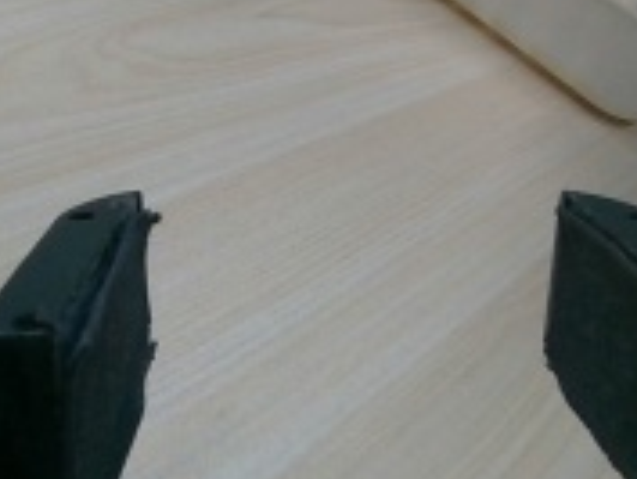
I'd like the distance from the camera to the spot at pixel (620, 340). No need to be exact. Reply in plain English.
Maybe 9 cm.
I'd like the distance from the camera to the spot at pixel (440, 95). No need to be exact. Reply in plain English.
Maybe 34 cm.
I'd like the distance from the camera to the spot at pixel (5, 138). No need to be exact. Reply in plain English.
Maybe 22 cm.
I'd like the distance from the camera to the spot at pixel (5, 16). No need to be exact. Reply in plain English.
Maybe 26 cm.
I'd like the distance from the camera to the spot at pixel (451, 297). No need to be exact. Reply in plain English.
Maybe 25 cm.
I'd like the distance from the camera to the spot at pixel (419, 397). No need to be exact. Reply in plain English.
Maybe 22 cm.
